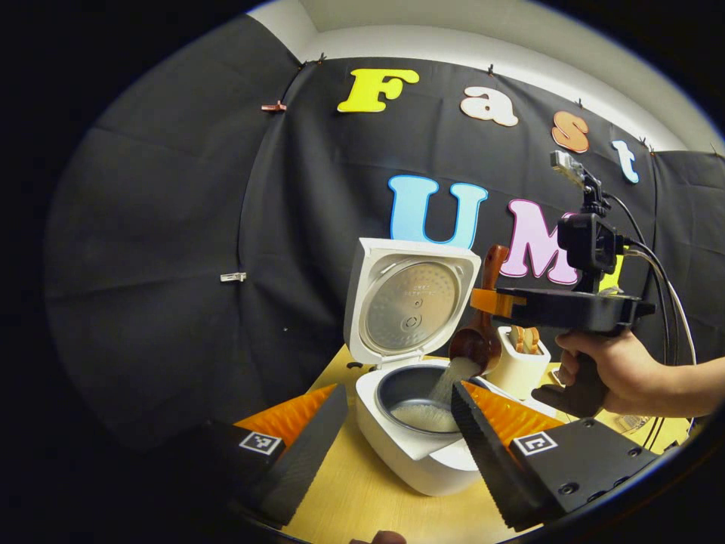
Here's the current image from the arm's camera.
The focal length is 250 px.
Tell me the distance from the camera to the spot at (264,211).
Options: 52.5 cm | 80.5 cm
80.5 cm

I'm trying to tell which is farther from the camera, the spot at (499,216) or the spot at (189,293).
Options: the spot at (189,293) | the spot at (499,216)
the spot at (499,216)

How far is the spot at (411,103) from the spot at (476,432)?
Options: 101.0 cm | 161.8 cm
101.0 cm

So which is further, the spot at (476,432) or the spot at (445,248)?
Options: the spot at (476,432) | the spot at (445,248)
the spot at (445,248)

